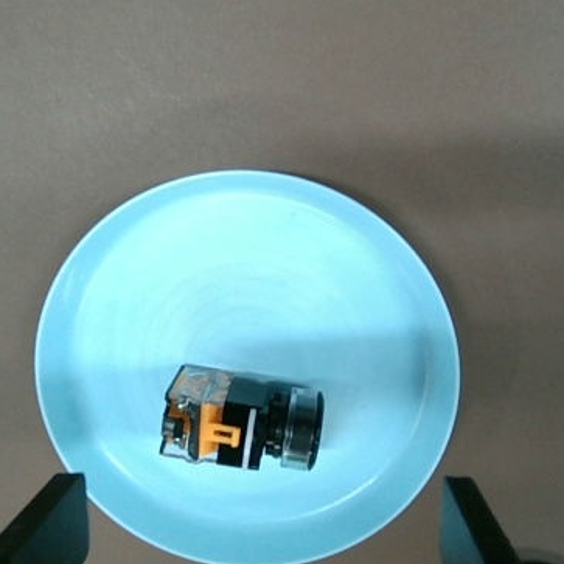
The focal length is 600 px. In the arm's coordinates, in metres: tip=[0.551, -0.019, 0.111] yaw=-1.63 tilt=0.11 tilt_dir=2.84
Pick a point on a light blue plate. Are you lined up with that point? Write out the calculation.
Light blue plate: pixel (263, 274)
Spot straight below the gripper: (285, 367)
Gap right in the picture: about -0.009 m
Gap up in the picture: about 0.044 m
Picture right, in the arm's axes = (cos(yaw), sin(yaw)) = (cos(-1.63), sin(-1.63)) = (-0.059, -0.998)
Picture up, in the arm's axes = (-sin(yaw), cos(yaw)) = (0.998, -0.059)
Move = gap right * picture right + gap up * picture up = -0.009 * (-0.059, -0.998) + 0.044 * (0.998, -0.059) = (0.044, 0.006) m
Target = tip + move = (0.551, -0.019) + (0.044, 0.006) = (0.595, -0.013) m
Length of the move = sqrt(0.044^2 + 0.006^2) = 0.044 m
Lined up (within 0.02 m)? 0.044 >= 0.02, so no
